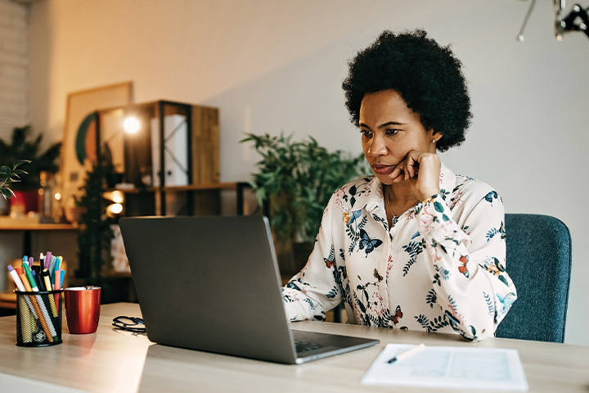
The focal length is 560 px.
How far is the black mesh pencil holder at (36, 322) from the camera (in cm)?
104.4
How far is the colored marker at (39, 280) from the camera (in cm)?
106.9
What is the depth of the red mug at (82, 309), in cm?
115.2
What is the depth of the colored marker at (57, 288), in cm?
109.8
